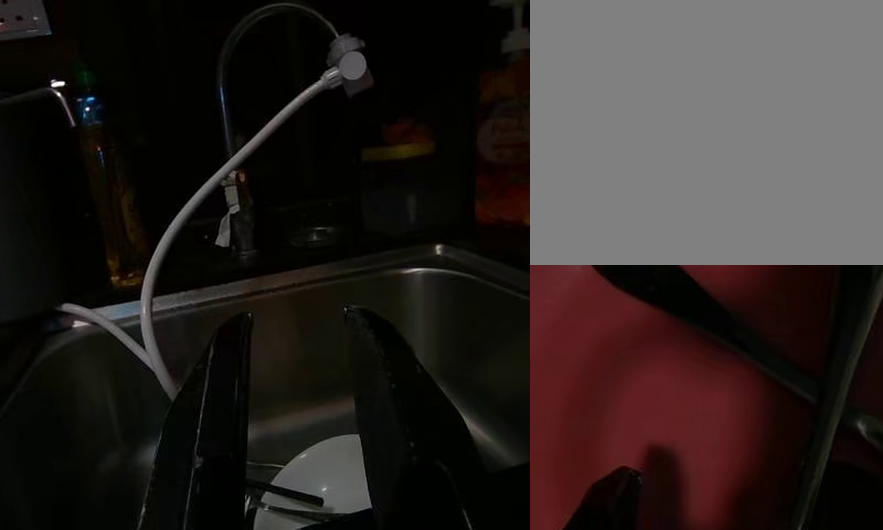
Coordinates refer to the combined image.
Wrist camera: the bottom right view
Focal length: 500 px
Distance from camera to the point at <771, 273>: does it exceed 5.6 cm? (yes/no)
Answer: yes
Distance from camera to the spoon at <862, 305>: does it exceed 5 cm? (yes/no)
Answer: yes
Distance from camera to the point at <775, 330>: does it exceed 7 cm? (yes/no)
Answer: yes
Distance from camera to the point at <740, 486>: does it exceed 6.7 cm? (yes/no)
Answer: yes
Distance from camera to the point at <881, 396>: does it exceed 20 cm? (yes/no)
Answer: no
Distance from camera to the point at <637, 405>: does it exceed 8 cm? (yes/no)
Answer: yes
